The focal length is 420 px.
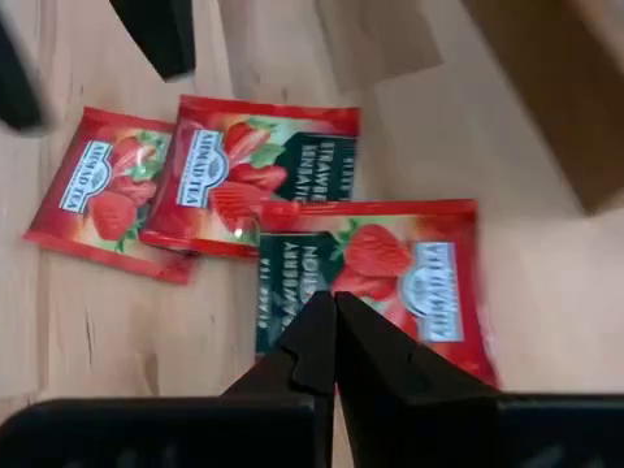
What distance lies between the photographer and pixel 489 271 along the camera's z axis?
0.468 ft

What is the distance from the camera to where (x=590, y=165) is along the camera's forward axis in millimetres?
134

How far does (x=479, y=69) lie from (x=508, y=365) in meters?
0.11

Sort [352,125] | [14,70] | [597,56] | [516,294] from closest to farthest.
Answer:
[14,70] → [597,56] → [516,294] → [352,125]

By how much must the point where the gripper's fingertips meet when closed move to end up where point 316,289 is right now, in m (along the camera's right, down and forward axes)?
(-0.005, 0.000, 0.032)

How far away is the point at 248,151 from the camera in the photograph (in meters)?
0.16

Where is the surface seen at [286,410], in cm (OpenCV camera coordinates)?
(-0.2, 1.4, 3.4)

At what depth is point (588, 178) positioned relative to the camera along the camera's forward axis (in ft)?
0.45

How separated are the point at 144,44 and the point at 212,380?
0.11m

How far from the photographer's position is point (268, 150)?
0.16 metres

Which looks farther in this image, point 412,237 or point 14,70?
point 412,237

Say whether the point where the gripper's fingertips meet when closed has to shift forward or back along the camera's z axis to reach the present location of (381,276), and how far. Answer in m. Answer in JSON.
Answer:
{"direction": "forward", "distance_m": 0.031}

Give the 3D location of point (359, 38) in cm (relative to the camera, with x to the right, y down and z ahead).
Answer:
(2.0, -8.4, 18.2)

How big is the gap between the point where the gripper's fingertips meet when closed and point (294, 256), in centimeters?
4.0

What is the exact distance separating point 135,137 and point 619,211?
18.4 centimetres

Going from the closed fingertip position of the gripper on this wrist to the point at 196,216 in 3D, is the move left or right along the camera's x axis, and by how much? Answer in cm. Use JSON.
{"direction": "left", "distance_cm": 5.0}

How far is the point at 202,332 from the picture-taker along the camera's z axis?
150 millimetres

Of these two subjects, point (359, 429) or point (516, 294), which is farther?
point (516, 294)

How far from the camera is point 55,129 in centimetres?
19.2

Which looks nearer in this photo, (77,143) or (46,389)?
(46,389)

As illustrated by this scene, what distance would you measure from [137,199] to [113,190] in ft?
0.04

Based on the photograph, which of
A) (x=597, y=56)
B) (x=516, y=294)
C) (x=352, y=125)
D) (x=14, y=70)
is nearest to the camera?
(x=14, y=70)

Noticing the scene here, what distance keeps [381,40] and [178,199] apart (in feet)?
0.35

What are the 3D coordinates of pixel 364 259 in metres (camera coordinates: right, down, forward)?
(0.018, 0.009, 0.143)

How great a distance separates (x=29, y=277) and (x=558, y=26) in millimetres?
210

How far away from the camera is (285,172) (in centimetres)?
16.0

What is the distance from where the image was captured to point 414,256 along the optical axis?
14.2cm
